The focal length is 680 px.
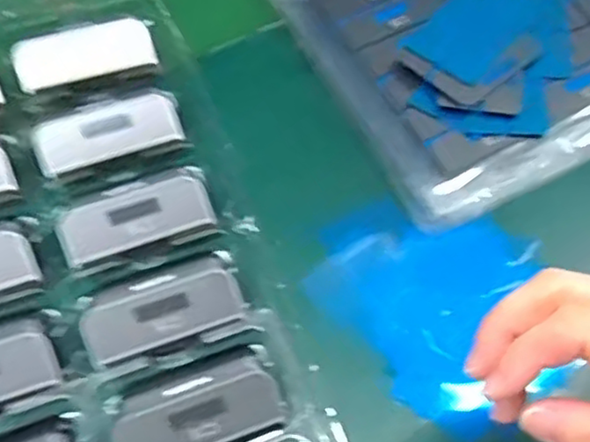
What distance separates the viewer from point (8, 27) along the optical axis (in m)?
0.439

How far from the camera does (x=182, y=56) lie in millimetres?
454

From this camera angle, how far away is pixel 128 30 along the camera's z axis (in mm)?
432

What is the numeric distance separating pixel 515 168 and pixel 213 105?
0.190 m

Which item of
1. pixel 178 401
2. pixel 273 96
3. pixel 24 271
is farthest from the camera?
pixel 273 96

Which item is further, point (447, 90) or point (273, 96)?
point (273, 96)

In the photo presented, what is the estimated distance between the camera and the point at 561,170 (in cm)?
39.1

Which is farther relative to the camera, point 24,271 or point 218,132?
point 218,132

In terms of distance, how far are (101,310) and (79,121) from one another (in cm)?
11.8

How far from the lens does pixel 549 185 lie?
38.6 centimetres

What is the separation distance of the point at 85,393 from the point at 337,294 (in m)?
0.135

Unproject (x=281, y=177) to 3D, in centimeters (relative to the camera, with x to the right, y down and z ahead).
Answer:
(-0.7, -2.5, 41.0)

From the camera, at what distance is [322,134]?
42.0 centimetres

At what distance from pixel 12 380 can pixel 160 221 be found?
0.104 metres

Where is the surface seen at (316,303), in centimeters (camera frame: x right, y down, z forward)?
(1.2, 4.5, 37.4)

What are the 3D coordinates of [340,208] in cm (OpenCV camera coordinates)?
(2.7, -0.7, 39.5)

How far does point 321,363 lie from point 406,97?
0.168m

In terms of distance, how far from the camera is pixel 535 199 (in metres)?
0.383

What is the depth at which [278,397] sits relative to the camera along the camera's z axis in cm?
32.1

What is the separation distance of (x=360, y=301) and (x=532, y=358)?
0.157 meters

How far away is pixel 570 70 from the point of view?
416mm

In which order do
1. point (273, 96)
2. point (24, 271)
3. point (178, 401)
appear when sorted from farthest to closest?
point (273, 96) > point (24, 271) > point (178, 401)
